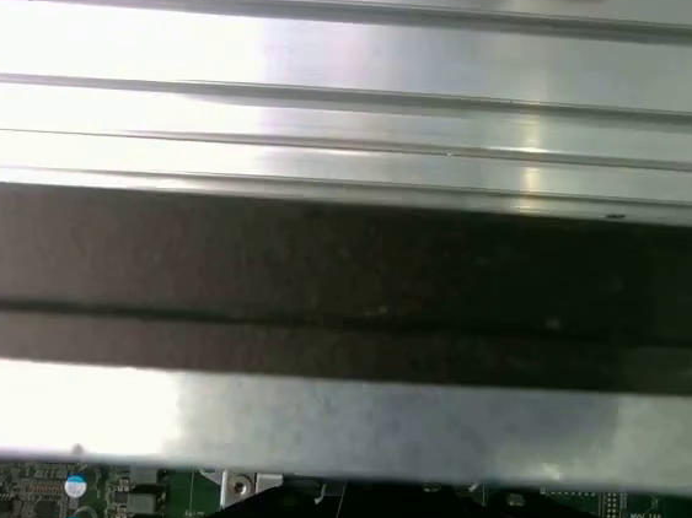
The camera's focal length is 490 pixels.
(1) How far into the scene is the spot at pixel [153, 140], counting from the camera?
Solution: It's roughly 21.5 cm from the lens.
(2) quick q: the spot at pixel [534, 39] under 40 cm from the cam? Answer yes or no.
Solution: Yes.
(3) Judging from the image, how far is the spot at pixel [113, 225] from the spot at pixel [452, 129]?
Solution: Estimated: 19.9 cm.
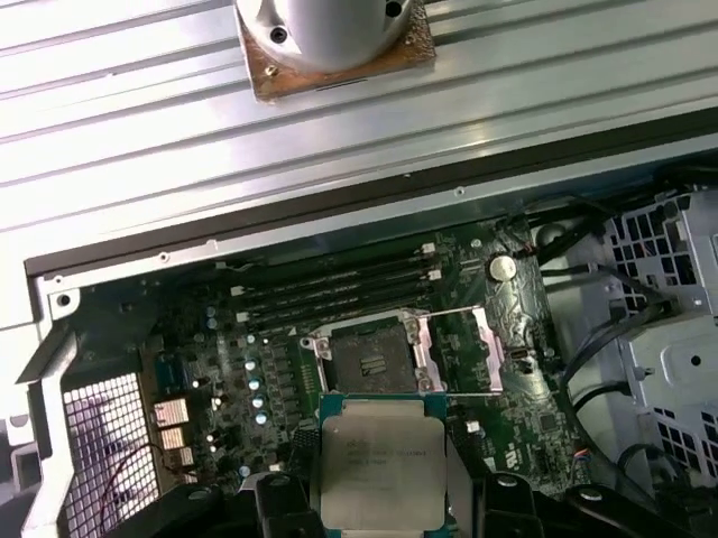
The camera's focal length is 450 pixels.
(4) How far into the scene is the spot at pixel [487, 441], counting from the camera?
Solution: It's roughly 33.8 cm from the lens.
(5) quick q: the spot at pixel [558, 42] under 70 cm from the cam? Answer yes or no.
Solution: Yes.
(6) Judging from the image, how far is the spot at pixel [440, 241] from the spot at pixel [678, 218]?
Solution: Estimated: 15.4 cm.
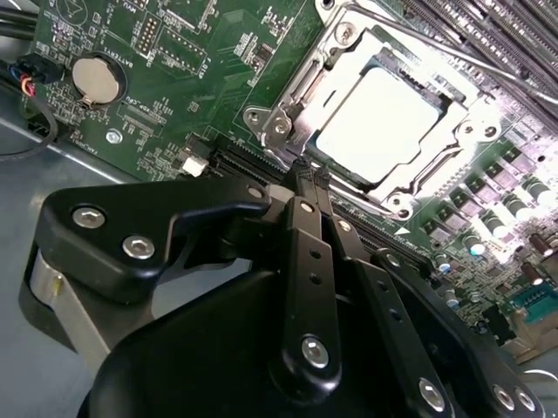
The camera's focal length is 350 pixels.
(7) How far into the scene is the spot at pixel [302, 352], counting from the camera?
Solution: It's roughly 6.2 cm from the lens.
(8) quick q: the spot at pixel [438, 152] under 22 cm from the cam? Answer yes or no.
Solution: Yes.
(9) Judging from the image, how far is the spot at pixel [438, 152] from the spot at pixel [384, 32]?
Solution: Estimated: 6.0 cm.
